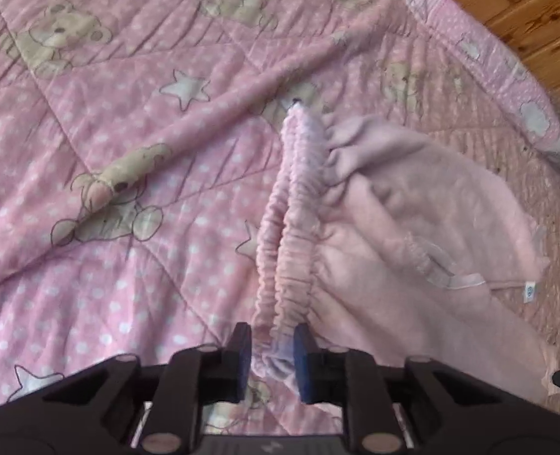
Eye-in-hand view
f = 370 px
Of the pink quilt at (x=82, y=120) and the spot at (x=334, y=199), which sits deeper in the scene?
the spot at (x=334, y=199)
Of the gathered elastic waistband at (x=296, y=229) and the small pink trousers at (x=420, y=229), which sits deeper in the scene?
the small pink trousers
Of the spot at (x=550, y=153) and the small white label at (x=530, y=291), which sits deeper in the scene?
the spot at (x=550, y=153)
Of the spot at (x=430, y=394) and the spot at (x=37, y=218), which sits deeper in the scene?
the spot at (x=37, y=218)
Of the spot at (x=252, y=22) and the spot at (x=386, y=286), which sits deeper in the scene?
the spot at (x=252, y=22)
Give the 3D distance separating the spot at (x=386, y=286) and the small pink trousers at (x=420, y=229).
81 mm
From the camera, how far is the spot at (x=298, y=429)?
180 mm
